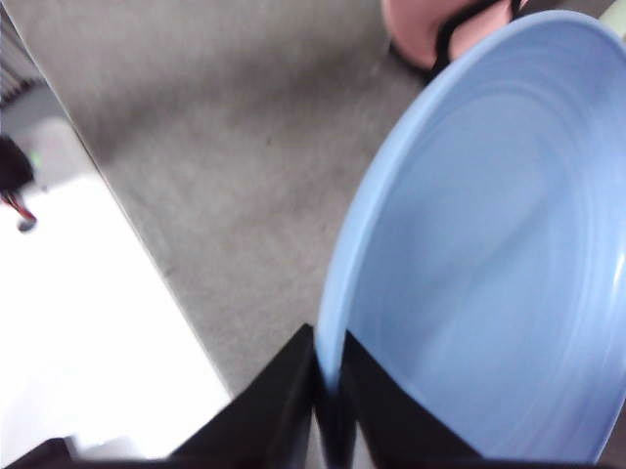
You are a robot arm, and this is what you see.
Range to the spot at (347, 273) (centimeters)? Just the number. 9.5
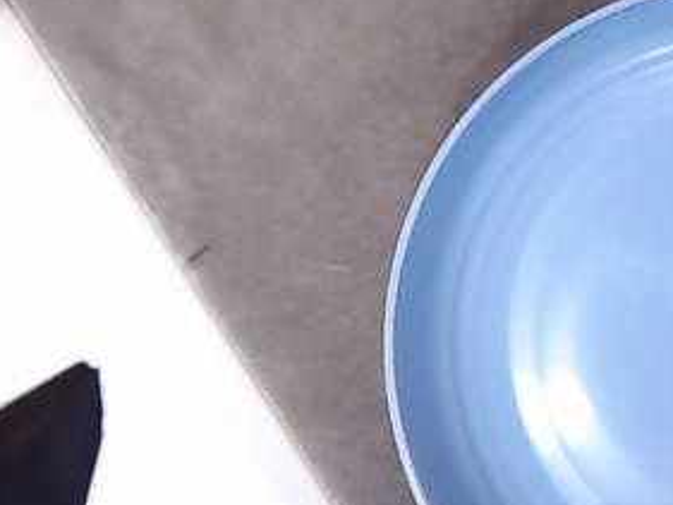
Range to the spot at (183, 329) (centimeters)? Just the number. 36.9
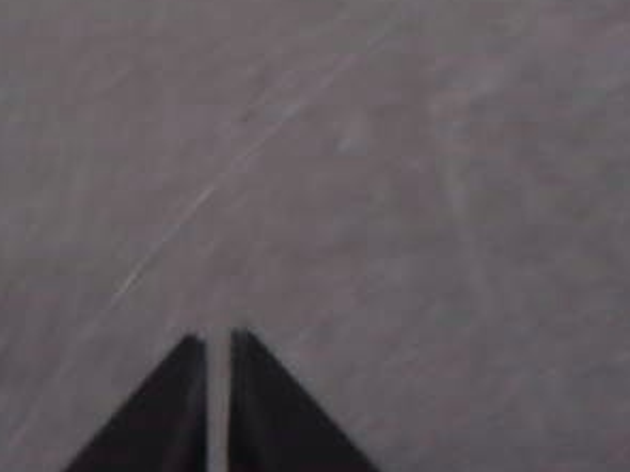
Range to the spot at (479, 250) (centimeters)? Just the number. 38.3
